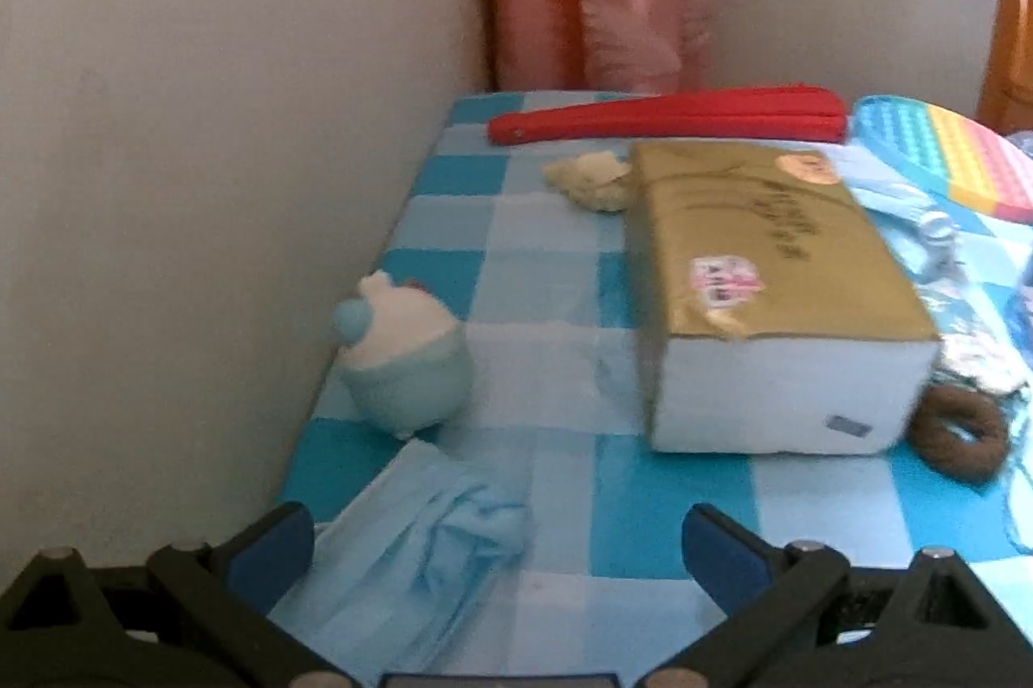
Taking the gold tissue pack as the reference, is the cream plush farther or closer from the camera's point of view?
farther

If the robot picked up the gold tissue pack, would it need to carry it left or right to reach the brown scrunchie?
right

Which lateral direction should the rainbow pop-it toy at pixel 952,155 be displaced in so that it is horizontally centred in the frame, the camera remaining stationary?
left

